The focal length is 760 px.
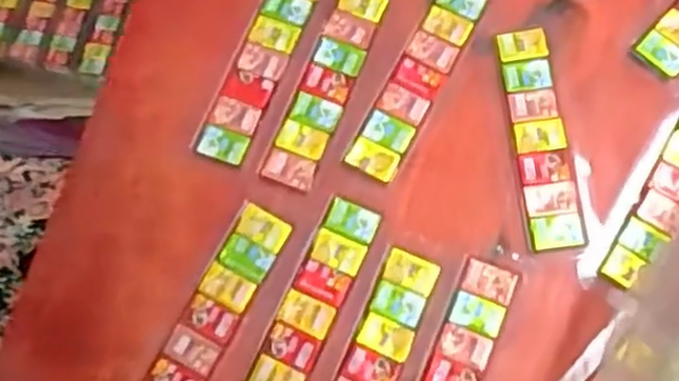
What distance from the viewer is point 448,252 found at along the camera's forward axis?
0.38 meters

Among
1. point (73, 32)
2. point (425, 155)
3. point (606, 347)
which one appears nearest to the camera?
point (606, 347)

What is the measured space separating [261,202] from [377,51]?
103mm

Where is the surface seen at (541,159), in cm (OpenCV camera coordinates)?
(10.4, -1.6, 38.2)

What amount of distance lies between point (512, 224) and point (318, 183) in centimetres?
10.1

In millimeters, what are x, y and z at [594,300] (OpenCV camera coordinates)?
(125, 54, 364)

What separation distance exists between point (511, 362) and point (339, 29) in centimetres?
19.7

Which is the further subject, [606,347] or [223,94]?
[223,94]

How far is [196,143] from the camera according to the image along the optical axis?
41.0 centimetres

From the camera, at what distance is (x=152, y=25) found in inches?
17.29

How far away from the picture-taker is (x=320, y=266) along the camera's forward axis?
38.5 cm

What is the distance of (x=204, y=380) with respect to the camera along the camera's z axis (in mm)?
379

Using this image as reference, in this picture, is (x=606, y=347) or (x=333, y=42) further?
(x=333, y=42)

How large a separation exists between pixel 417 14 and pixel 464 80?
0.05 m

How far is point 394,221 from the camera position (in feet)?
1.27

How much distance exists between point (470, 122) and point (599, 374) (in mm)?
140

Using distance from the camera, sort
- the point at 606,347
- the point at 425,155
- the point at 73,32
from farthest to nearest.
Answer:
the point at 73,32 → the point at 425,155 → the point at 606,347

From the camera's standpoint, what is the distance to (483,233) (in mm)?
380

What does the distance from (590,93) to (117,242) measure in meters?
0.26

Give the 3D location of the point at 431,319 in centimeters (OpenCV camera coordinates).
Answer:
(4.5, 6.3, 37.1)

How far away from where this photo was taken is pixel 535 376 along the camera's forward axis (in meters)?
0.36

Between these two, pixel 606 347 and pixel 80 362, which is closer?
pixel 606 347

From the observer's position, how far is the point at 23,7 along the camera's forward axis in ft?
2.73
